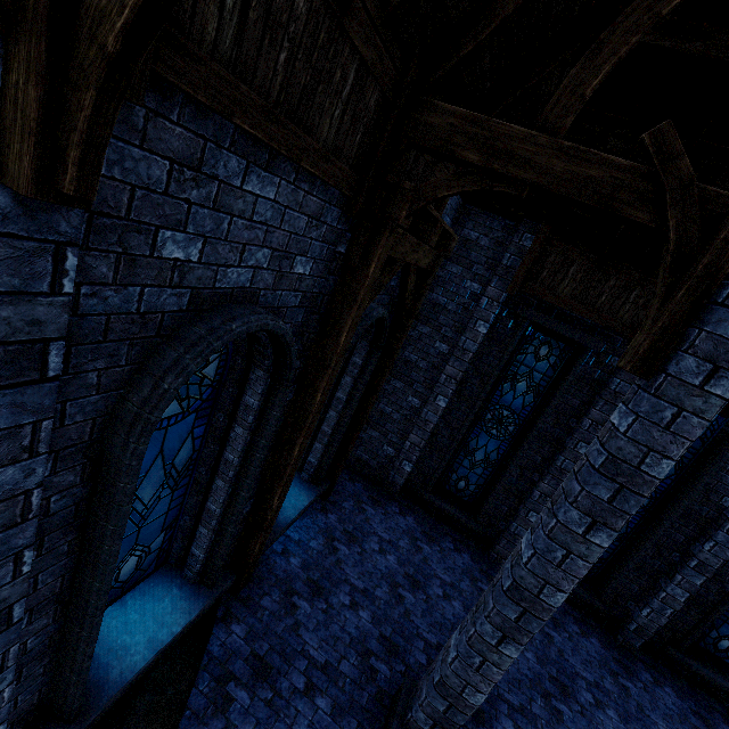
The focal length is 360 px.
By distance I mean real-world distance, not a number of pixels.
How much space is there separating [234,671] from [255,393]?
3835 mm

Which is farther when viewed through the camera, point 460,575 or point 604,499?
point 460,575

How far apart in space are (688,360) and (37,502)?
4678 mm

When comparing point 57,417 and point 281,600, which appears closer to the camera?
point 57,417

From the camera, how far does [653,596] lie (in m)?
7.65

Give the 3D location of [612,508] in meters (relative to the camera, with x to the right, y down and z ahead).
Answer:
(2.23, 1.29, 3.28)

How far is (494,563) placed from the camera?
8.73 metres

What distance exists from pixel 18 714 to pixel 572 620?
9.45 metres

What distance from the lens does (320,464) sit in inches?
298

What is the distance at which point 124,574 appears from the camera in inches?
166

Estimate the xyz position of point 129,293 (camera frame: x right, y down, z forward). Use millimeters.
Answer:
(-1365, -413, 2115)

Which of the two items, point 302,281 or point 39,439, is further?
point 302,281

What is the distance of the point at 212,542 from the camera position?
4.76m

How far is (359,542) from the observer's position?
25.0ft

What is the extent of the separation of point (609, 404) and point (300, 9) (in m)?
7.95

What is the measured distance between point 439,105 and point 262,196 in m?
2.07

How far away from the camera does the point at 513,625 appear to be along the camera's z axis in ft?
12.4

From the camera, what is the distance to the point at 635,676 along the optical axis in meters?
7.39

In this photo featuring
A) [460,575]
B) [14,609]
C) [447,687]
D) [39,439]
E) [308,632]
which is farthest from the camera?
[460,575]

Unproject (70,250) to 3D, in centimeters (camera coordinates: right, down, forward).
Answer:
(-136, -53, 168)

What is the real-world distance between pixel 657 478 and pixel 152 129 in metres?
4.36

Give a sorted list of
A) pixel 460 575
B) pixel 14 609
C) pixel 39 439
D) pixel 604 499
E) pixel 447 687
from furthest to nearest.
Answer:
pixel 460 575 > pixel 447 687 > pixel 604 499 > pixel 14 609 > pixel 39 439

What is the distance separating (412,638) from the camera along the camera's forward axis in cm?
620
